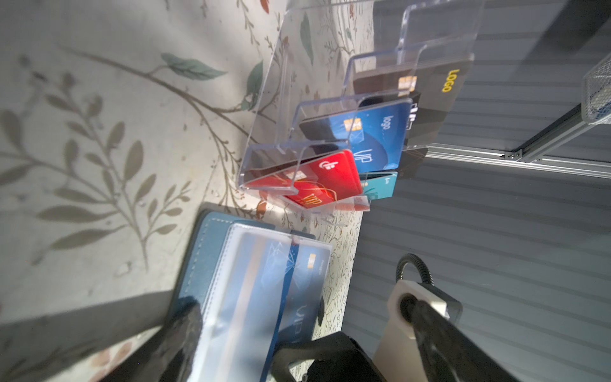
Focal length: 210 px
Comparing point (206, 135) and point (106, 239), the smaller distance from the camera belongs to point (106, 239).
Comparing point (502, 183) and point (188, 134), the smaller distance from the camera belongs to point (188, 134).
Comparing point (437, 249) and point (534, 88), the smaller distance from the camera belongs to point (534, 88).
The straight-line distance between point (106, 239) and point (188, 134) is 41 mm.
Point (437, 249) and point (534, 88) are 461 mm apart.
